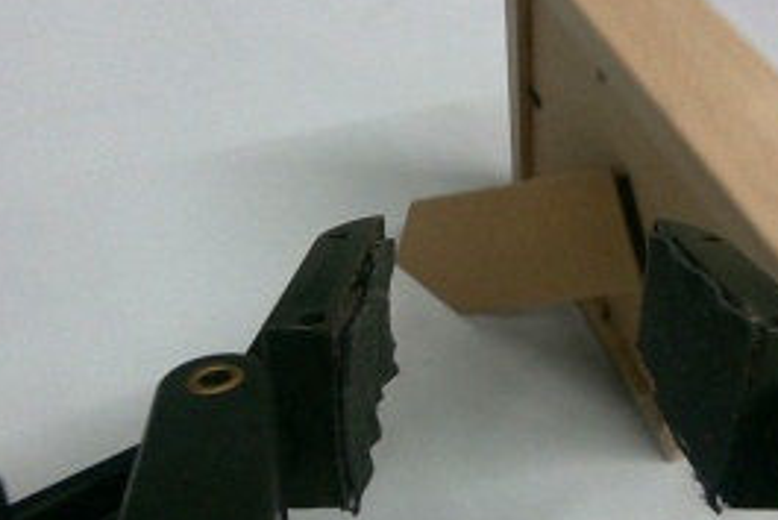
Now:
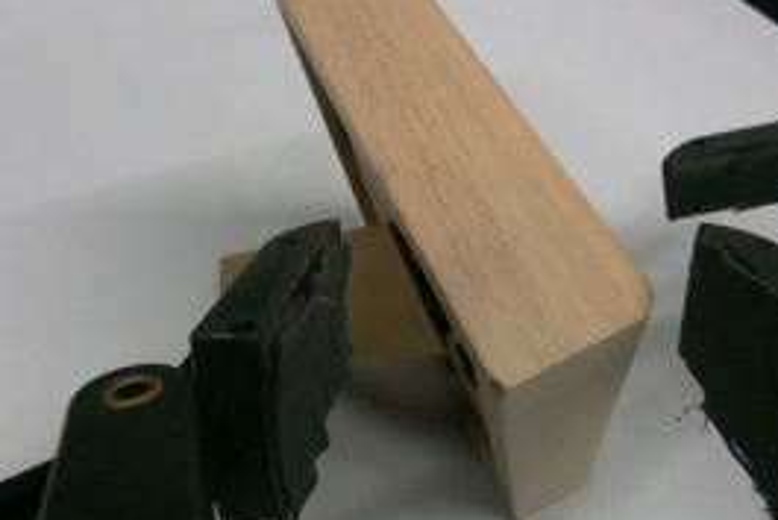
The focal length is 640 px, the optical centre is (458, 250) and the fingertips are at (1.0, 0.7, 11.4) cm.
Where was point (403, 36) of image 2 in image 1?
out of view
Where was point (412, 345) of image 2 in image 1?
[608, 281]
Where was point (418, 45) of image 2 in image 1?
[676, 5]
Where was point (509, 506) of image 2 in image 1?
[661, 447]
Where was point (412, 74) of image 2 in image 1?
[677, 28]
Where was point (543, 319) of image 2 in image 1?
out of view
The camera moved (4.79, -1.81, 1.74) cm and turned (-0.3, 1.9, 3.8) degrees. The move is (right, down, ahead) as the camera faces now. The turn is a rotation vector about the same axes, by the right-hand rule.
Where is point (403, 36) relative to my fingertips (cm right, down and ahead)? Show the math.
Same point in image 1: out of view, so can't triangulate
Depth by eye ≈ 12.8 cm
Right of the camera = (x − centre x) × depth ÷ focal length = (403 − 458) × 12.8 ÷ 640 = -1.1 cm
Down from the camera = (y − centre y) × depth ÷ focal length = (36 − 250) × 12.8 ÷ 640 = -4.3 cm
Offset = (right, down, depth) − fingertips = (-1.1, -4.3, 12.8) − (1.0, 0.7, 11.4) = (-2.1, -5.0, 1.4) cm
Would the fingertips close on that exact spot? no
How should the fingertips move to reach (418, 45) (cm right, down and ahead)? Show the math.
Same point in image 1: (676, 5)
Lens distortion: small
Corrected for the turn = (676, 5) rotated by (0.3, -1.9, -3.8) degrees = (636, -9)
Shift in x = 636 − 418 = 218 px
Pixels from centre = 636 − 458 = 178 px
Depth = (focal length × move right − pixels from centre × move ahead) ÷ shift = (640 × 4.79 − 178 × 1.74) ÷ 218 = (3065.6 − 309.72) ÷ 218 = 2755.88 ÷ 218 = 12.6 cm
Right of the camera = (x − centre x) × depth ÷ focal length = (418 − 458) × 12.6 ÷ 640 = -0.8 cm
Down from the camera = (y − centre y) × depth ÷ focal length = (45 − 250) × 12.6 ÷ 640 = -4.0 cm
Offset = (right, down, depth) − fingertips = (-0.8, -4.0, 12.6) − (1.0, 0.7, 11.4) = (-1.8, -4.7, 1.2) cm
Would the fingertips close on that exact spot? no
